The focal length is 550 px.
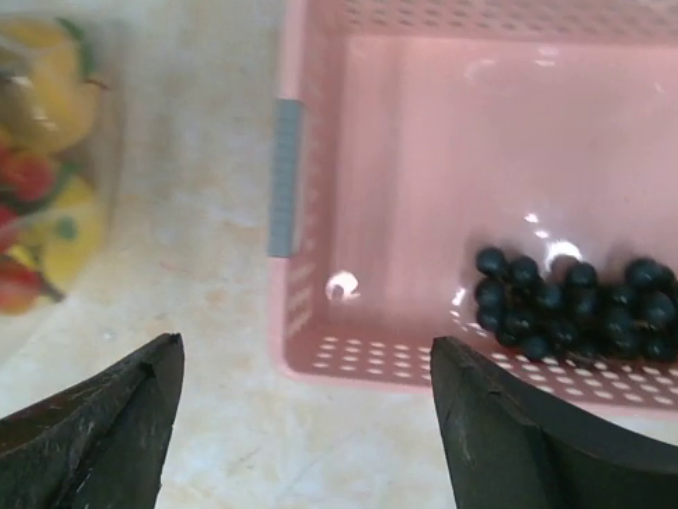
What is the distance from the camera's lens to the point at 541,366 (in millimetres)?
319

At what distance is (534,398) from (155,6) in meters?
0.358

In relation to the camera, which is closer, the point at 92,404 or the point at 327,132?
the point at 92,404

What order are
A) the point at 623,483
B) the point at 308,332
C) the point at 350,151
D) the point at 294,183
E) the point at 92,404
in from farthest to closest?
the point at 350,151, the point at 308,332, the point at 294,183, the point at 92,404, the point at 623,483

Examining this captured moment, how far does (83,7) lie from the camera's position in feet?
1.182

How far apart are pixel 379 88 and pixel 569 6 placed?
0.115 m

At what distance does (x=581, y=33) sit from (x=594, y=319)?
164 mm

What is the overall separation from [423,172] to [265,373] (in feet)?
0.564

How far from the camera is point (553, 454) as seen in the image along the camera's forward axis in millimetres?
73

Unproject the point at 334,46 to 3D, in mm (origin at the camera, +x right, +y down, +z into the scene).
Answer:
(-3, -127, 335)

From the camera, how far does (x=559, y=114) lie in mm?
338

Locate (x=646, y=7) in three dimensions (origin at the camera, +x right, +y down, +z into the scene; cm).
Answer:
(15.5, -12.4, 27.8)

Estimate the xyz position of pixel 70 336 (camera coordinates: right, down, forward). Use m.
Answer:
(-0.195, 0.059, 0.384)

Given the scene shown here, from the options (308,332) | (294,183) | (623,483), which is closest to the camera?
(623,483)

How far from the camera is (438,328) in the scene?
1.170ft

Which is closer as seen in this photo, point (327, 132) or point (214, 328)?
point (327, 132)

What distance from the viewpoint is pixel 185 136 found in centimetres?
36.3

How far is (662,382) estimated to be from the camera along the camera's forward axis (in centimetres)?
30.1

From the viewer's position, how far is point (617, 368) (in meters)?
0.314

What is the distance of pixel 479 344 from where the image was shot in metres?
0.353

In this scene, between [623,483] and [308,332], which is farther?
[308,332]

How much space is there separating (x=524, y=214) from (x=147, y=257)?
0.828ft
